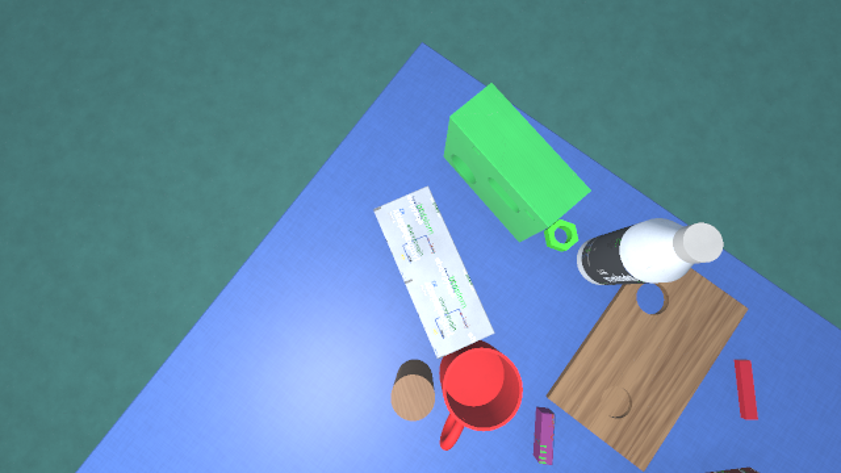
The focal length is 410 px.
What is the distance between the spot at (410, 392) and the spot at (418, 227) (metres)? 0.154
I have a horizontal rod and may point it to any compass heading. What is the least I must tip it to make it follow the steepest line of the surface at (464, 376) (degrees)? 0
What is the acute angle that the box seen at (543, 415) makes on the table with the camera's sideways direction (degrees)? 84
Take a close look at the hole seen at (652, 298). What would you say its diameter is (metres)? 0.037
